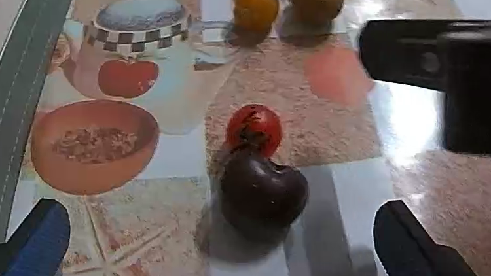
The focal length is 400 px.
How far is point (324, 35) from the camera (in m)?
0.17
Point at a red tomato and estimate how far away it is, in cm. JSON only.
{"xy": [254, 123], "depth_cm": 13.2}
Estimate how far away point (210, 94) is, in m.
0.16
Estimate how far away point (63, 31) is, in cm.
18.5
